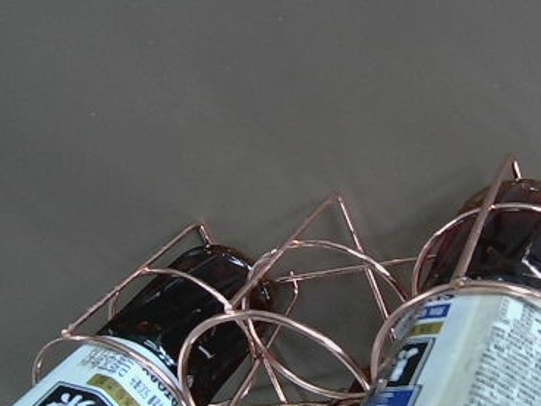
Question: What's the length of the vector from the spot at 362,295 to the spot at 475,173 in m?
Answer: about 0.097 metres

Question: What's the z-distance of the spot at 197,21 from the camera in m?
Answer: about 0.328 metres

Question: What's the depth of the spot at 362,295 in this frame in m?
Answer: about 0.373 metres

